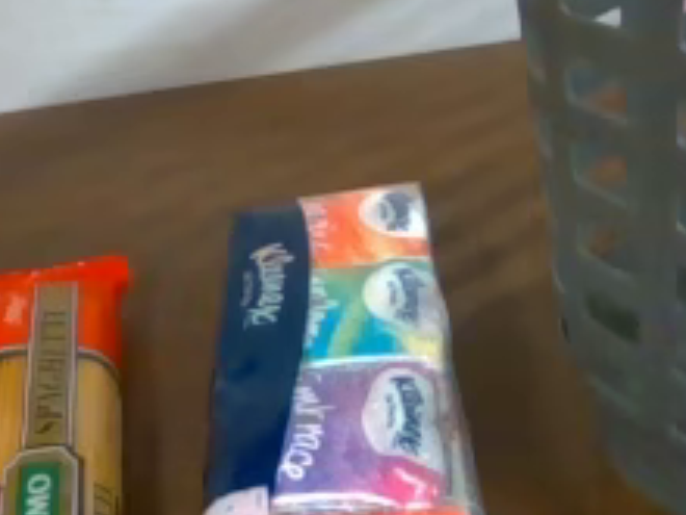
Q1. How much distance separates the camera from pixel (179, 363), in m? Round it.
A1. 0.40 metres

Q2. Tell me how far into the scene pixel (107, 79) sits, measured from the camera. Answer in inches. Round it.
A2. 24 inches

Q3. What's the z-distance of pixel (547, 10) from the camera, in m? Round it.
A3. 0.24 metres

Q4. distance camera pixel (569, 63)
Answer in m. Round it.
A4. 0.24 metres

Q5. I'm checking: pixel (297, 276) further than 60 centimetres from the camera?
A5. no

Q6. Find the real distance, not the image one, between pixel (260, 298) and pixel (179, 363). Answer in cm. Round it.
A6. 8 centimetres

